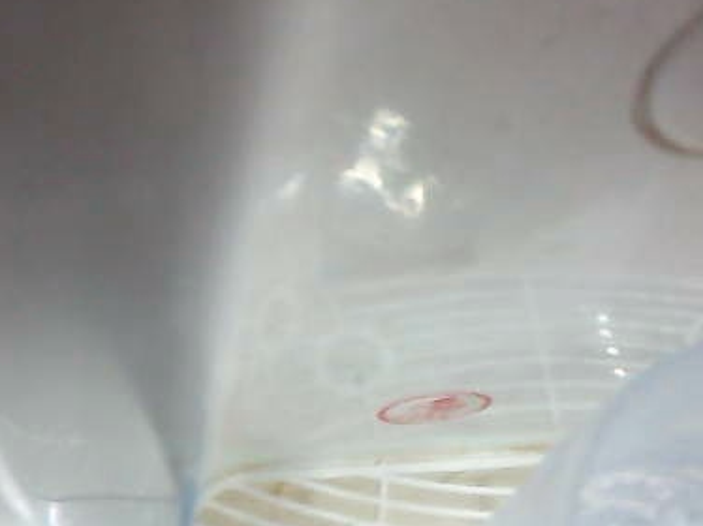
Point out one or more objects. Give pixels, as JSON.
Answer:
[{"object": "drip tray grid", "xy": [435, 506]}]

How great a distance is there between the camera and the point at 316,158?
0.090 meters

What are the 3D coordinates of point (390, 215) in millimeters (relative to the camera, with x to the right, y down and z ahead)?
(4, -6, 100)

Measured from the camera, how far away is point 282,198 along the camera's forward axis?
0.309 ft

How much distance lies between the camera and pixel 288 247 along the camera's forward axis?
3.99 inches

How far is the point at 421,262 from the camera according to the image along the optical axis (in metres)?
0.108

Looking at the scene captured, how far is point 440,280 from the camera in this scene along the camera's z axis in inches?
4.44

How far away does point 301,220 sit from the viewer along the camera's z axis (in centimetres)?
9.8

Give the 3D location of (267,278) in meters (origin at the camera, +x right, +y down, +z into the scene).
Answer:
(-0.010, 0.002, 0.106)

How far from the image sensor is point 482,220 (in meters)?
0.104

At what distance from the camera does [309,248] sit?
0.336 ft
